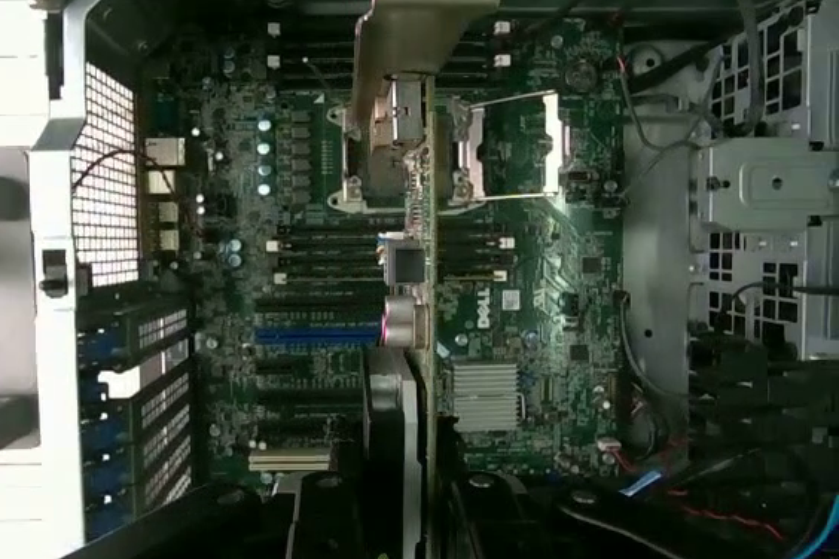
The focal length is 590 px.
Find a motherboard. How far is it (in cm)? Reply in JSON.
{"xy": [278, 208], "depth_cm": 38.3}
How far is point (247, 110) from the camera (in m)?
0.380
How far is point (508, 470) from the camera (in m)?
0.389
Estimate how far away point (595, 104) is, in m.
0.382
